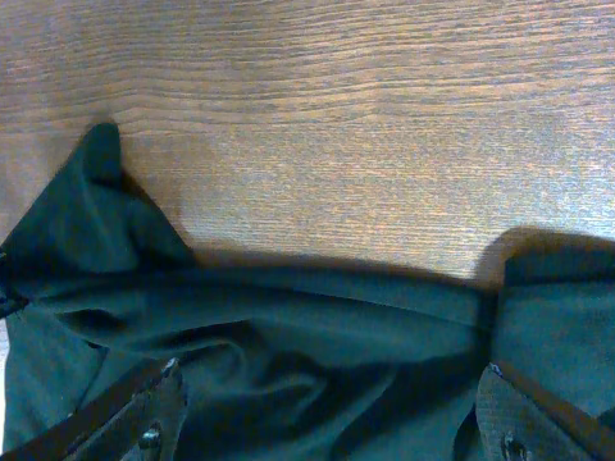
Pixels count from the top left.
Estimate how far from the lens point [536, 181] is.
20.3 cm.
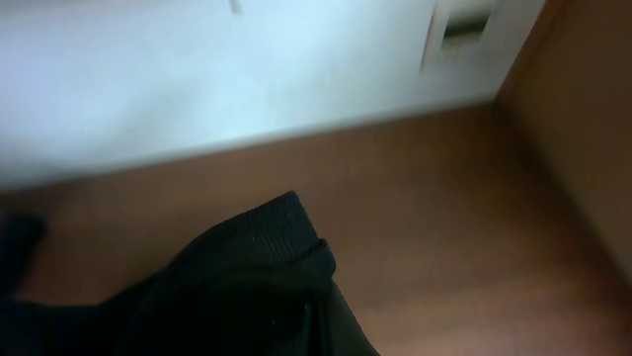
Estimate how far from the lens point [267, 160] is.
76.2 cm.
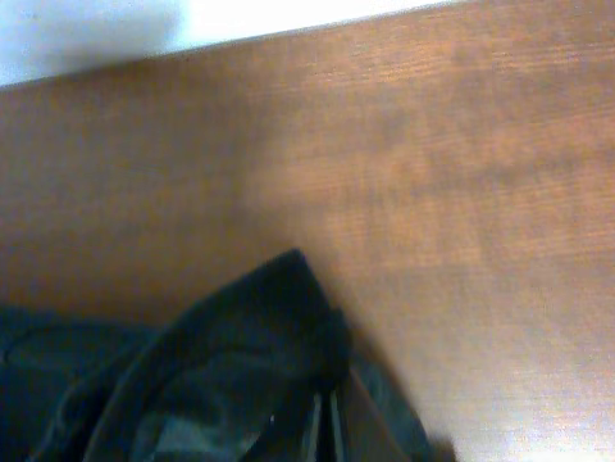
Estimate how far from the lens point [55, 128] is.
27.8 cm.
